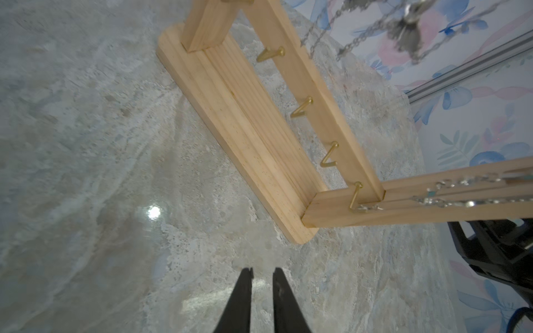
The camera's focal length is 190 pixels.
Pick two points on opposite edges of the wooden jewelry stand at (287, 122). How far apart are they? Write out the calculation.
Physical size ≈ 26.3 cm
Opposite edges: (158, 42), (446, 221)
Size in the image = √((446 − 158)² + (221 − 42)²) = 339 px
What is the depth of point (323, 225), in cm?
19.4
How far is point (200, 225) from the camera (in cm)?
16.2
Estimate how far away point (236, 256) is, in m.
0.173
